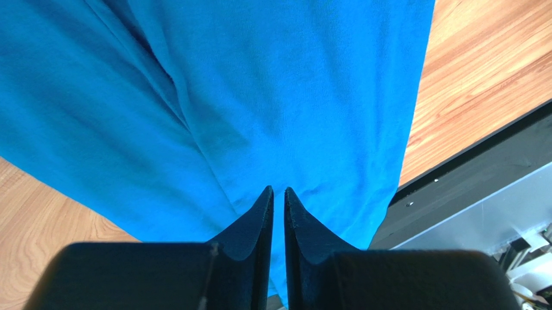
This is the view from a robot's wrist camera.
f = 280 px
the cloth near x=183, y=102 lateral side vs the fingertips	Left
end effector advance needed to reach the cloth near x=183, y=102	2.2 cm
